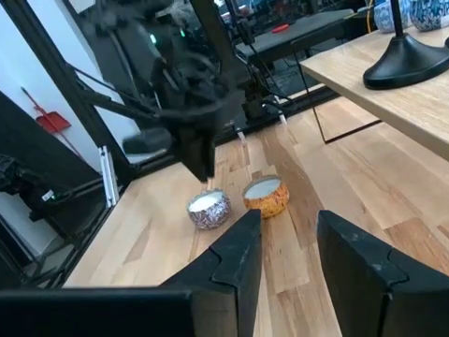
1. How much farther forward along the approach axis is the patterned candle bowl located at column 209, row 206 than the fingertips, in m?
Approx. 0.288 metres
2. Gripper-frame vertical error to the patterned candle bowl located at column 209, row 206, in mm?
143 millimetres down
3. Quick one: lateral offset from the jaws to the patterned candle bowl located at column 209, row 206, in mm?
93 millimetres to the left
